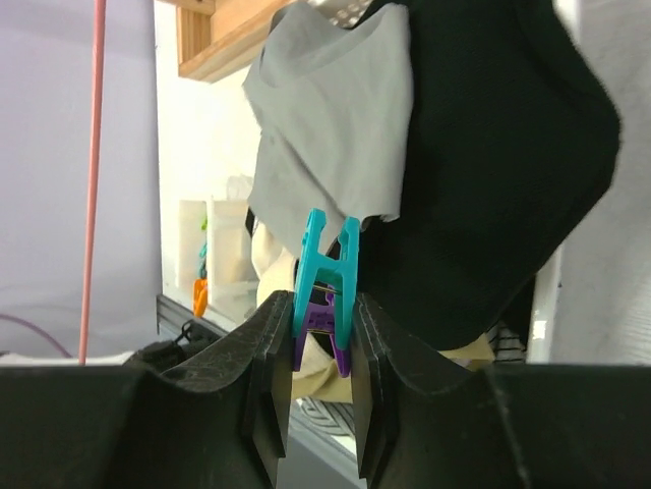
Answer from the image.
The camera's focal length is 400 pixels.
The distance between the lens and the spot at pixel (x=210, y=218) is 50 centimeters.
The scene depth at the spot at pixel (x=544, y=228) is 16 centimeters.
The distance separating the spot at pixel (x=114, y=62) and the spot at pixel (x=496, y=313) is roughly 86 centimeters.
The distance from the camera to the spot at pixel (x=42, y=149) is 71 centimeters.
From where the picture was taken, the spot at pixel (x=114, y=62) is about 77 centimeters away.
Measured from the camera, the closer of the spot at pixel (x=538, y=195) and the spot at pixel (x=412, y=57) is the spot at pixel (x=538, y=195).
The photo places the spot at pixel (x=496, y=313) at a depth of 18 centimeters.
